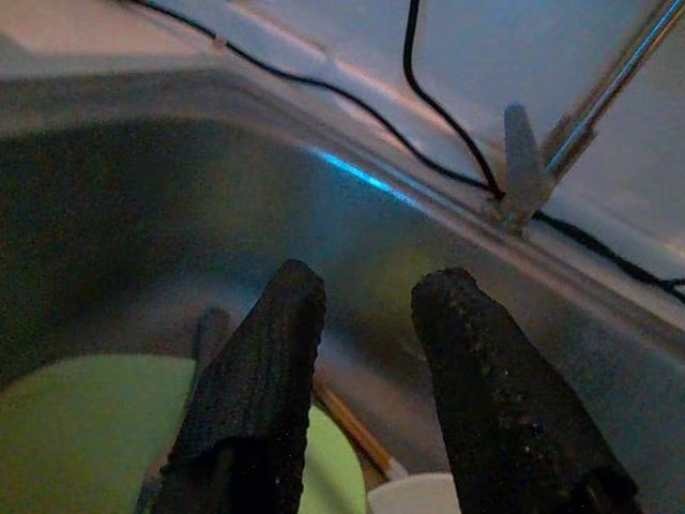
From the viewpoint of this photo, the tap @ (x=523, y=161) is 0.293 meters away.
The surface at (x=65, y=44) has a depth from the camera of 0.290 meters.
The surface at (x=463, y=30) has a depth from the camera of 0.342 meters.
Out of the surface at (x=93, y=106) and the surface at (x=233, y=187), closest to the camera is the surface at (x=93, y=106).
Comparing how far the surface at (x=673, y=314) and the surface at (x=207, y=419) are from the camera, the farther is the surface at (x=673, y=314).
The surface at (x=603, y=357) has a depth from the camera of 0.311 meters.
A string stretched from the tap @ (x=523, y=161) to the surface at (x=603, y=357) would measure 0.154 meters.
